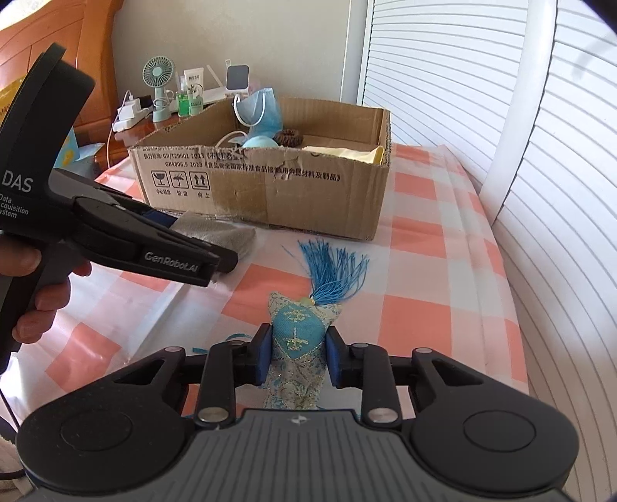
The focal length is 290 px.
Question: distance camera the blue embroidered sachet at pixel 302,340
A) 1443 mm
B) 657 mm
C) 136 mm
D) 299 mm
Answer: C

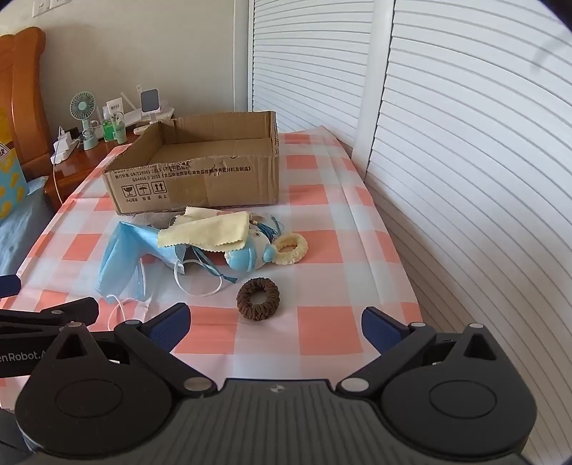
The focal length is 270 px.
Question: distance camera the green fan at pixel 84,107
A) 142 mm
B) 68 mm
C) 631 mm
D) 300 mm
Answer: C

